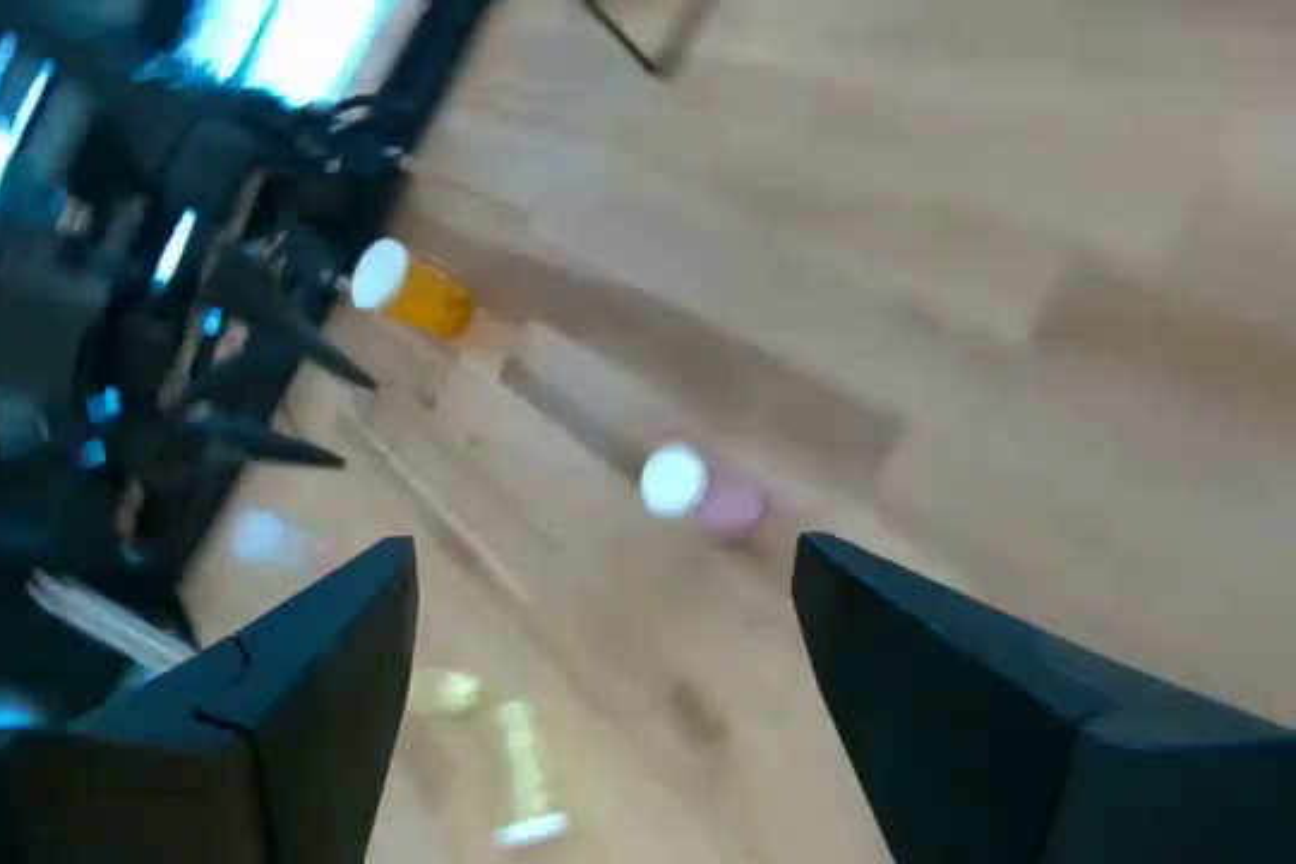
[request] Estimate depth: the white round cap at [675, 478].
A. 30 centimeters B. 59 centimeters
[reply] A
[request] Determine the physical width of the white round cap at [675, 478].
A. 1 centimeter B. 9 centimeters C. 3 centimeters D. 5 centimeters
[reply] C
